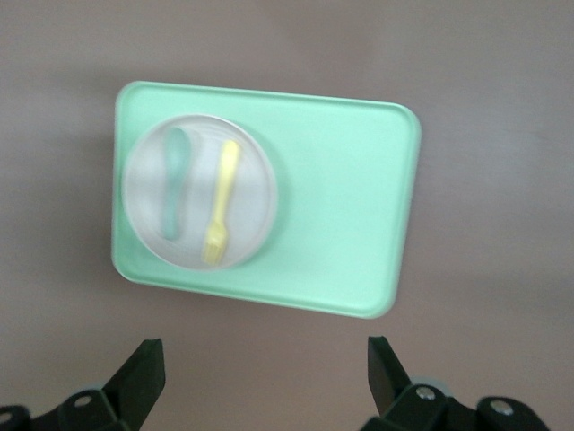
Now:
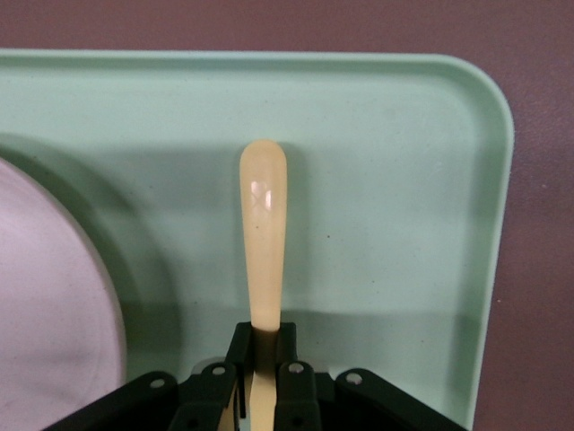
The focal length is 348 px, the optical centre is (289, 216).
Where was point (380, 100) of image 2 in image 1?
[375, 115]
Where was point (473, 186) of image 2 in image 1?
[406, 148]
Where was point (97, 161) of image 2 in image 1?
[268, 131]
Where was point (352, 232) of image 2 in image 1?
[362, 163]
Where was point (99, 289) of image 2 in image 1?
[262, 181]
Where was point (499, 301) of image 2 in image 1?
[414, 192]
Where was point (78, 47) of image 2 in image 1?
[266, 89]
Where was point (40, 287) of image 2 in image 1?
[237, 179]
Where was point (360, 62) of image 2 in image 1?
[369, 102]
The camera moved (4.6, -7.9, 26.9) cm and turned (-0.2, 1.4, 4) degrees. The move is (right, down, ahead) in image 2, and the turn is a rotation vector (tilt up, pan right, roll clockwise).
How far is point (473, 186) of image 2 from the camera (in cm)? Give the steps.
Match in image 1: (406, 148)
Lens distortion: small
Without the rotation = (406, 148) rotated by (0.2, -1.4, -4) degrees = (392, 140)
Disparity in x = 392 - 473 = -81 px
Pixels from centre = 392 - 289 = 103 px
Depth = (focal length * move right - pixels from centre * move ahead) / disparity = (348 * 4.6 - 103 * 26.9) / (-81) = (1600.8 - 2770.7) / (-81) = -1169.9 / (-81) = 14.4 cm
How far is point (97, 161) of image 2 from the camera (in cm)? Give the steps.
Match in image 1: (268, 131)
Lens distortion: small
Without the rotation = (268, 131) rotated by (0.2, -1.4, -4) degrees = (253, 132)
Disparity in x = 253 - 97 = 156 px
Pixels from centre = 253 - 289 = -36 px
Depth = (focal length * move right - pixels from centre * move ahead) / disparity = (348 * 4.6 - (-36) * 26.9) / 156 = (1600.8 - (-968.4)) / 156 = 2569.2 / 156 = 16.5 cm
